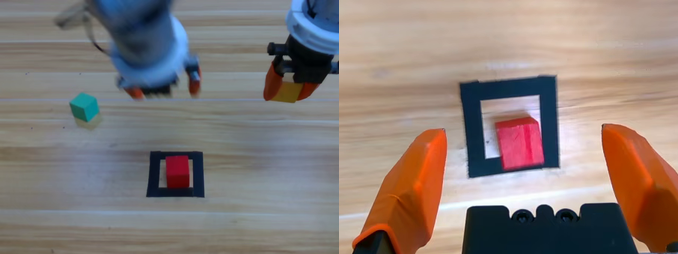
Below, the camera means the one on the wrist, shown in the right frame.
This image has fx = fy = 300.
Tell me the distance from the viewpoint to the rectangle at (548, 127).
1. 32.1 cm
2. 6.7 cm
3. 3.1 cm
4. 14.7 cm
1
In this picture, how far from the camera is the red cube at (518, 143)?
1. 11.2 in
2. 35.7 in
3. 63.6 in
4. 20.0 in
1
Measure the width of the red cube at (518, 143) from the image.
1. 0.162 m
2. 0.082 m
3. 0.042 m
3
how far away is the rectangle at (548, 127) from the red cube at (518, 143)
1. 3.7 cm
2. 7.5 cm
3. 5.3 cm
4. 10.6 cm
3
